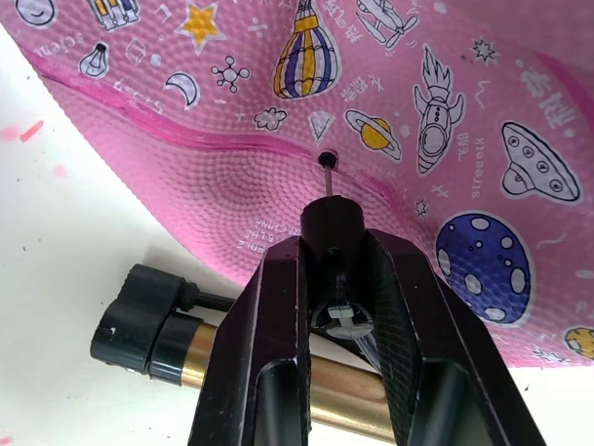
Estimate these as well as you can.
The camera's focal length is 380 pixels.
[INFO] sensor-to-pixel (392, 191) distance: 11.4cm.
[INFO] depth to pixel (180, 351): 15.7cm.
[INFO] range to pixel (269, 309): 6.7cm.
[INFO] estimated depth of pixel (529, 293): 7.9cm.
